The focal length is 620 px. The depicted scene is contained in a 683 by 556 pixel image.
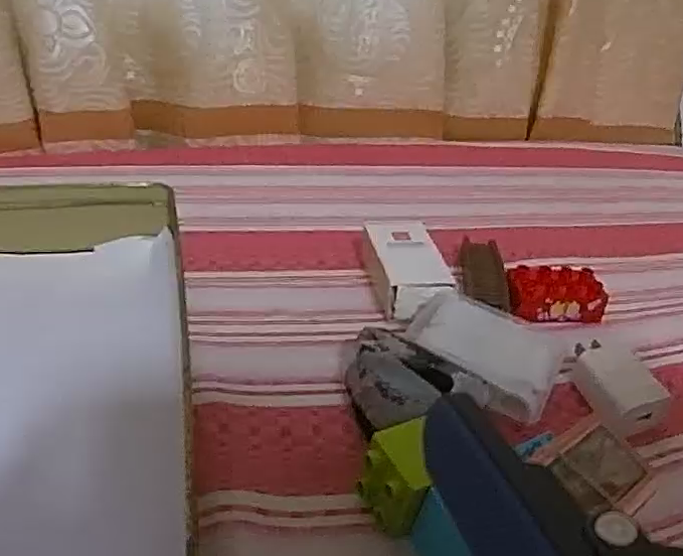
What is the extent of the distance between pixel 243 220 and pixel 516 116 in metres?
0.358

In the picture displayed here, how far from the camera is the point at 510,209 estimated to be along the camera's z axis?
501 millimetres

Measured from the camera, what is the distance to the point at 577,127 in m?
0.667

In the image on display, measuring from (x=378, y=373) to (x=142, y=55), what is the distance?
15.66 inches

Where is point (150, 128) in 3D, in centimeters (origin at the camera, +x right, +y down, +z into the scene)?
(-17.8, -14.2, 54.8)

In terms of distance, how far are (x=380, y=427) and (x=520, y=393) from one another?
0.072 metres

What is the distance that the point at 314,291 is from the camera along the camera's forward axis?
14.48 inches

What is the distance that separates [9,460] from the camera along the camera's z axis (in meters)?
0.219

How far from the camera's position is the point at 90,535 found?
0.200m

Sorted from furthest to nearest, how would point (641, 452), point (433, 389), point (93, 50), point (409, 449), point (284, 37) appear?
1. point (284, 37)
2. point (93, 50)
3. point (641, 452)
4. point (433, 389)
5. point (409, 449)

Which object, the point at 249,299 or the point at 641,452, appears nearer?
the point at 641,452

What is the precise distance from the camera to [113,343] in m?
0.294

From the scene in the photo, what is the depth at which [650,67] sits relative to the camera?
648mm

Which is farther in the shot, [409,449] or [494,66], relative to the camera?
[494,66]

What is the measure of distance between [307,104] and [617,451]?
0.456 meters

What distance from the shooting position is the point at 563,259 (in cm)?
43.5

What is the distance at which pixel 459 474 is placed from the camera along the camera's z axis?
10.4 centimetres

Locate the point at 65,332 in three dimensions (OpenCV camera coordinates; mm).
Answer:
(-141, 30, 295)

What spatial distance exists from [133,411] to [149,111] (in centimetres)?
36.5

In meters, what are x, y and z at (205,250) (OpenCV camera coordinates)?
(-0.089, -0.018, 0.394)

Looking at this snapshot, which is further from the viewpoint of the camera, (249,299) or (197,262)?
(197,262)

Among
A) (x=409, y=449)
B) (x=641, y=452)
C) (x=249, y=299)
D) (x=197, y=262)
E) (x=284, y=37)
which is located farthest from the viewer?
(x=284, y=37)

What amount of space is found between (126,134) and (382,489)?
426 millimetres
